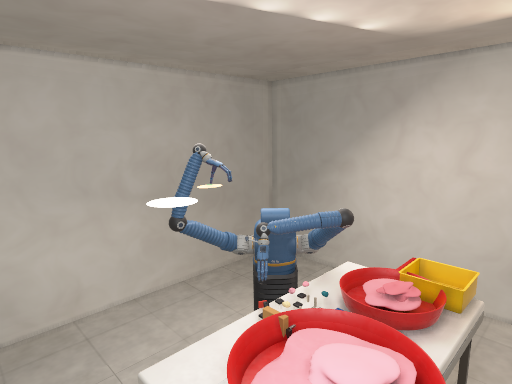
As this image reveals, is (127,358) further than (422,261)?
Yes

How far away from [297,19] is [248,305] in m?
2.628

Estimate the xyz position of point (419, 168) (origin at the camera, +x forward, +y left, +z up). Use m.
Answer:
(3.369, -1.672, 0.240)

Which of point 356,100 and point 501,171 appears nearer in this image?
point 501,171

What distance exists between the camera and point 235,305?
11.121ft

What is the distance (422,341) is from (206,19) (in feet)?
7.085

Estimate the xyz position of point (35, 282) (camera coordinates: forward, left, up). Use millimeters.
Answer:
(2891, 1935, -794)

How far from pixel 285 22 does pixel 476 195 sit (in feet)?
7.691

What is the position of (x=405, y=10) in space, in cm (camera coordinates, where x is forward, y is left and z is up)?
(196.3, -89.1, 108.1)

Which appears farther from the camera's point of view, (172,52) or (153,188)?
(153,188)

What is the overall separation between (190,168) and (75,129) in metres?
1.592

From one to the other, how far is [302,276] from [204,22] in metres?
3.006

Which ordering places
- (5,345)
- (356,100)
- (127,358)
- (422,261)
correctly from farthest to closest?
(356,100)
(5,345)
(127,358)
(422,261)

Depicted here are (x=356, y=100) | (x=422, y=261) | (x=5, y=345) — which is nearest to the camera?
(x=422, y=261)

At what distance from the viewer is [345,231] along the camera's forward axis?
409.9 cm

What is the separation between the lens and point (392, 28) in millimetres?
2307

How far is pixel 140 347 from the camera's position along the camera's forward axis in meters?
2.748

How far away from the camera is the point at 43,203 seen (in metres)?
2.863

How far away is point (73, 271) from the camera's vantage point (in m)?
3.098

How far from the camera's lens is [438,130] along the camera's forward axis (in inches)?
125.79

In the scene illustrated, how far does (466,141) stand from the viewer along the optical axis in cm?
304.0

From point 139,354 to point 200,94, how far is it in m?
2.734

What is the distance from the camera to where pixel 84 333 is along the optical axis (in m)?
2.954
